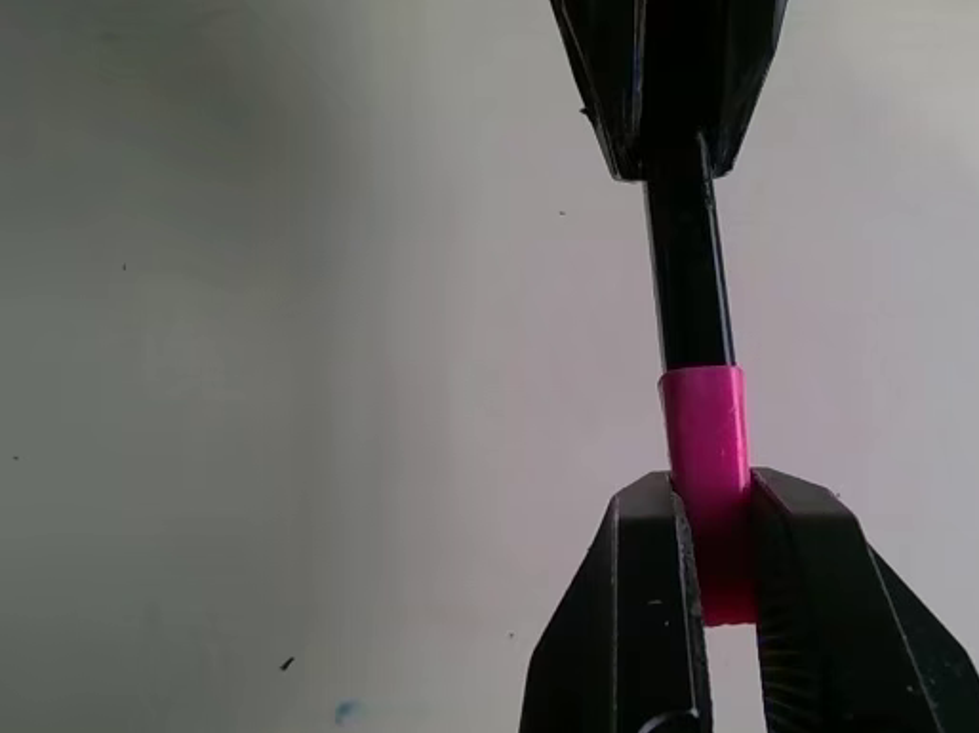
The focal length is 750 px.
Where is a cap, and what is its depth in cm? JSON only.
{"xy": [705, 475], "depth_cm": 9.1}
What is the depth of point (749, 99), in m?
0.10
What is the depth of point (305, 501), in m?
0.14
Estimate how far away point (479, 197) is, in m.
0.17
